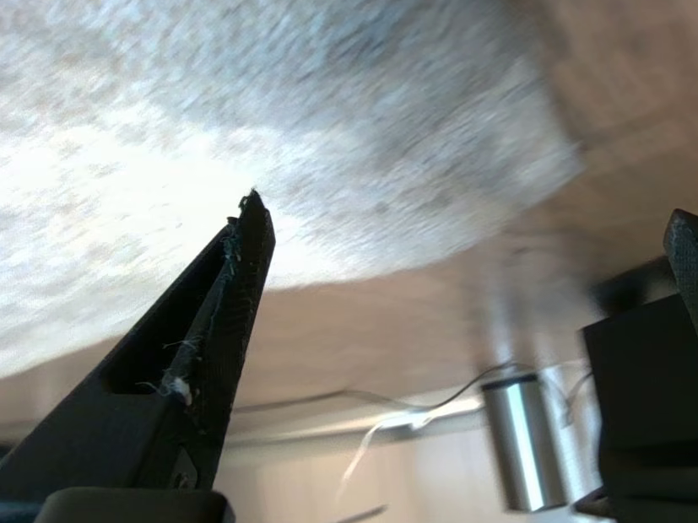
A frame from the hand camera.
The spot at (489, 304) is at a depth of 0.537 m.
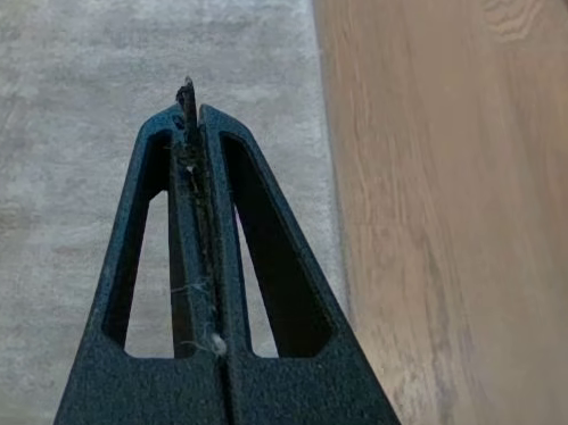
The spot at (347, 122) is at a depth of 1.067 m.
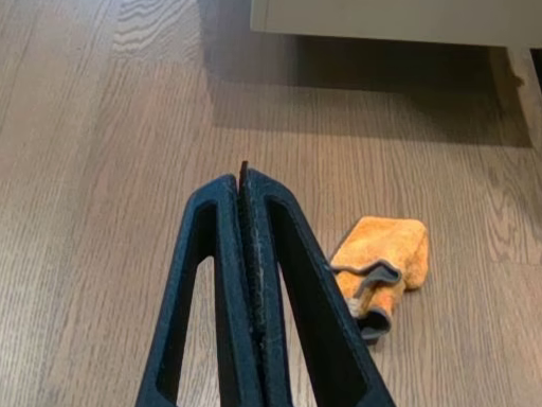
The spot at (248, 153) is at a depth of 0.904 m.
